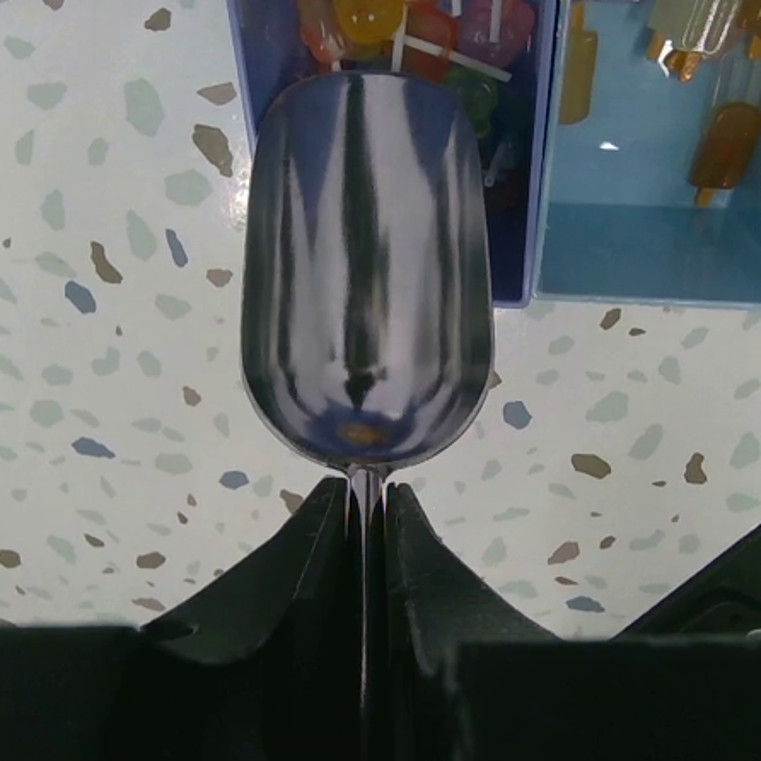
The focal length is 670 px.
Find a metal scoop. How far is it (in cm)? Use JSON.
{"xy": [367, 280], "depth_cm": 14.3}
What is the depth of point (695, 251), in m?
0.202
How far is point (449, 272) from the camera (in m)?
0.149
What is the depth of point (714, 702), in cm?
3.1
